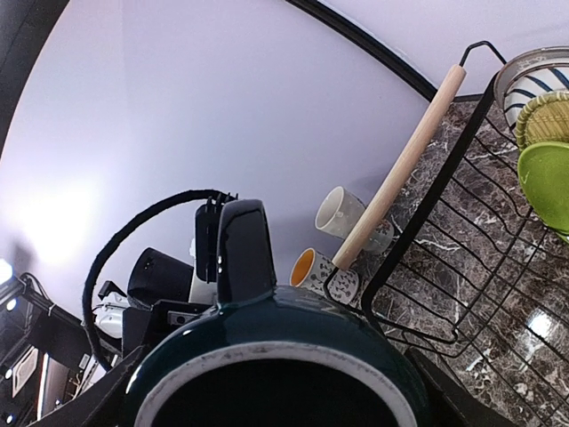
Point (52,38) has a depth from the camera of 0.53 m.
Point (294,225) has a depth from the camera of 0.71 m.
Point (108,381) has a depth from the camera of 0.07 m.
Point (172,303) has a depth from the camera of 0.20 m.
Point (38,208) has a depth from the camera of 0.63 m.
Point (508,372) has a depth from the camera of 0.23 m.
